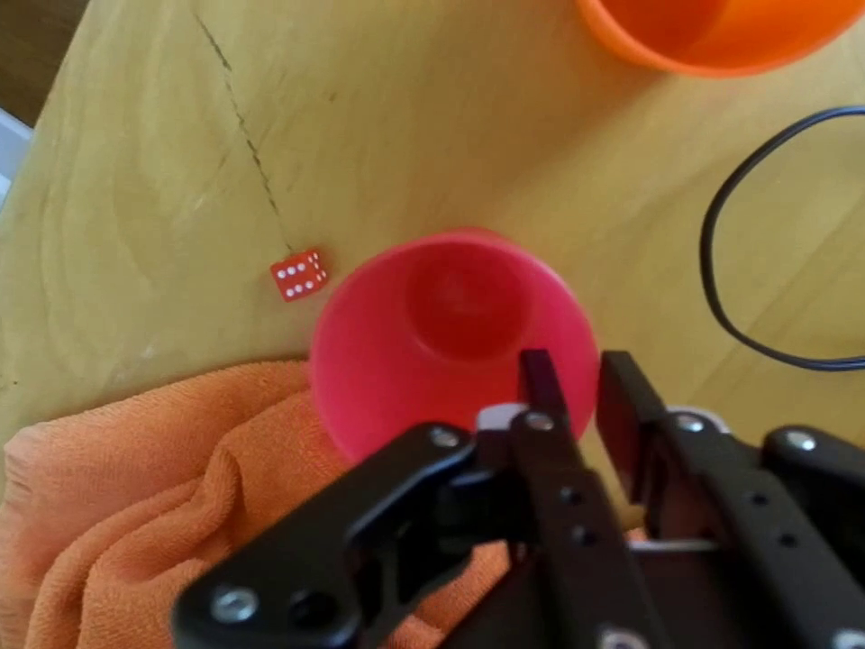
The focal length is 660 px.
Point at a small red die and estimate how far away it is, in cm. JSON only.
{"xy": [301, 275], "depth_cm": 24.3}
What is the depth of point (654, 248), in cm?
24.6
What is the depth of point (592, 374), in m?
0.174
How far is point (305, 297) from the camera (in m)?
0.262
